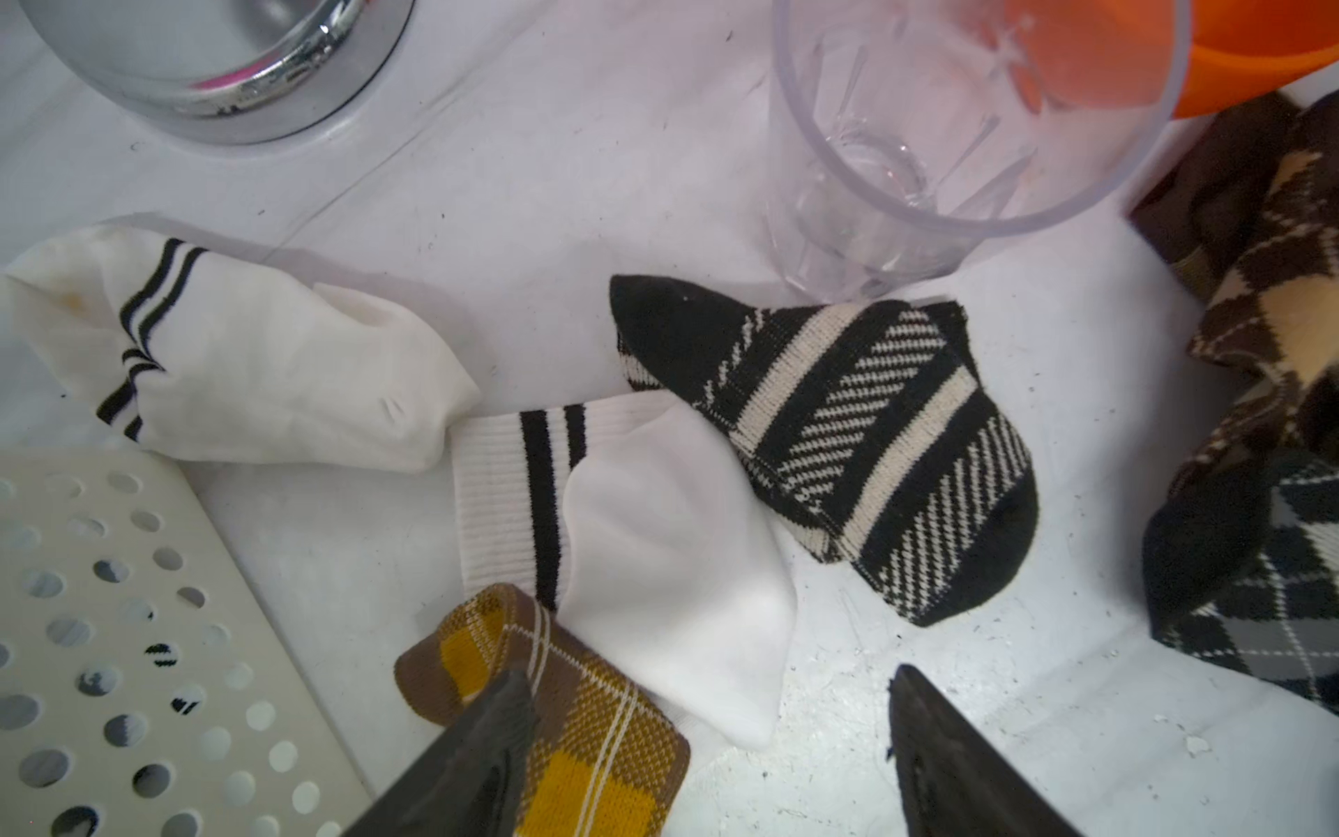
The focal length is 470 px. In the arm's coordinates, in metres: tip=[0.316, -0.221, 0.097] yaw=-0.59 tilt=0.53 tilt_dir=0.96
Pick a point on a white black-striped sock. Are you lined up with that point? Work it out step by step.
White black-striped sock: at (653, 566)
Going straight down, the gripper lands at: (690, 609)
Offset right in the picture ~ -0.011 m
Offset up in the picture ~ 0.013 m
Picture right, in the arm's axes = (cos(yaw), sin(yaw)) = (cos(-0.59), sin(-0.59)) = (0.831, -0.556)
Picture up, in the arm's axes = (-sin(yaw), cos(yaw)) = (0.556, 0.831)
Move = offset right * picture right + offset up * picture up = -0.011 * (0.831, -0.556) + 0.013 * (0.556, 0.831) = (-0.002, 0.017) m
Goal = tip + move = (0.316, -0.221) + (-0.002, 0.017) = (0.314, -0.204) m
Length of the move = sqrt((-0.002)**2 + 0.017**2) = 0.017 m
Lined up (within 0.02 m)? 0.017 < 0.02, so yes
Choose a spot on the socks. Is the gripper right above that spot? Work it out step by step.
Socks: at (856, 434)
Going straight down, the gripper lands at: (690, 609)
Offset right in the picture ~ 0.053 m
Offset up in the picture ~ 0.049 m
Picture right, in the arm's axes = (cos(yaw), sin(yaw)) = (cos(-0.59), sin(-0.59)) = (0.831, -0.556)
Picture up, in the arm's axes = (-sin(yaw), cos(yaw)) = (0.556, 0.831)
Move = offset right * picture right + offset up * picture up = 0.053 * (0.831, -0.556) + 0.049 * (0.556, 0.831) = (0.071, 0.011) m
Goal = tip + move = (0.316, -0.221) + (0.071, 0.011) = (0.387, -0.210) m
Length of the move = sqrt(0.071**2 + 0.011**2) = 0.072 m
Lined up (within 0.02 m)? 0.072 >= 0.02, so no
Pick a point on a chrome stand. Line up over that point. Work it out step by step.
Chrome stand: at (217, 64)
Going straight down, the gripper lands at: (690, 609)
Offset right in the picture ~ -0.164 m
Offset up in the picture ~ 0.171 m
Picture right, in the arm's axes = (cos(yaw), sin(yaw)) = (cos(-0.59), sin(-0.59)) = (0.831, -0.556)
Picture up, in the arm's axes = (-sin(yaw), cos(yaw)) = (0.556, 0.831)
Move = offset right * picture right + offset up * picture up = -0.164 * (0.831, -0.556) + 0.171 * (0.556, 0.831) = (-0.041, 0.233) m
Goal = tip + move = (0.316, -0.221) + (-0.041, 0.233) = (0.275, 0.012) m
Length of the move = sqrt((-0.041)**2 + 0.233**2) = 0.237 m
Lined up already (within 0.02 m)? 0.237 >= 0.02, so no
